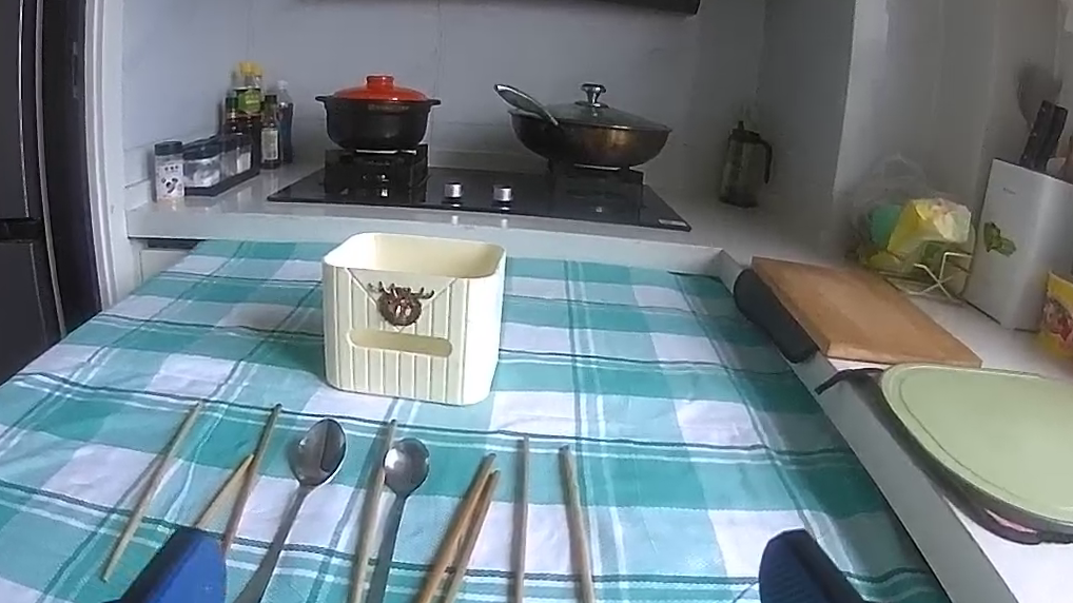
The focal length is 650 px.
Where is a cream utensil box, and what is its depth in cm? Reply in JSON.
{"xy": [409, 307], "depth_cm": 57.1}
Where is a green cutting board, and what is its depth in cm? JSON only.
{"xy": [1041, 449], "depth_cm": 42.0}
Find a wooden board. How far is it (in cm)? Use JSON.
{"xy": [855, 316], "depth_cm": 67.9}
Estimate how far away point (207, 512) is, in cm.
42.3
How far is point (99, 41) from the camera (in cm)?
84.0
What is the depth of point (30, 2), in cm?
80.8
